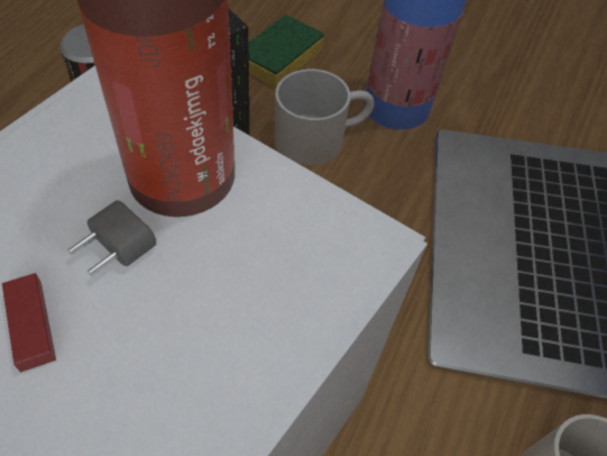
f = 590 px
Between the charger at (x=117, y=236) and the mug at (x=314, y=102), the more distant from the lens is the mug.
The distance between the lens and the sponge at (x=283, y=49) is 0.81m.
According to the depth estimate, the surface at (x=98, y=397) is 0.28m from the camera.
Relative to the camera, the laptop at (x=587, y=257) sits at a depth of 0.66m.
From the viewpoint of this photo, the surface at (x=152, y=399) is 0.28m away.
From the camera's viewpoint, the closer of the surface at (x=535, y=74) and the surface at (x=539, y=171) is the surface at (x=539, y=171).
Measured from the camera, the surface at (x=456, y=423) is 0.56m away.
